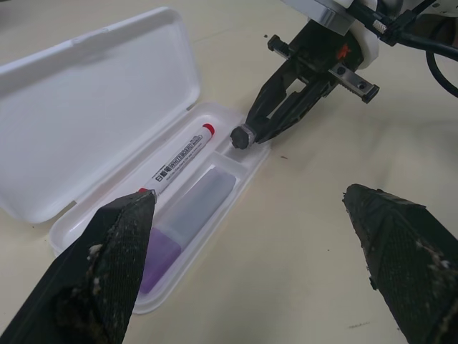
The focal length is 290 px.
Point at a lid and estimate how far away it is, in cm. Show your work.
Position in the image: (86, 100)
Edges: (63, 42), (113, 170)
Size in the image = √((113 - 63)² + (170 - 42)²) = 137 px
Real size ≈ 9.4 cm
Depth = focal length × real size / size in the image = 290 × 9.4 / 137 = 19.9 cm
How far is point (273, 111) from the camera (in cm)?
24.5
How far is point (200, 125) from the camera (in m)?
0.287
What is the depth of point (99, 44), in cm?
19.9
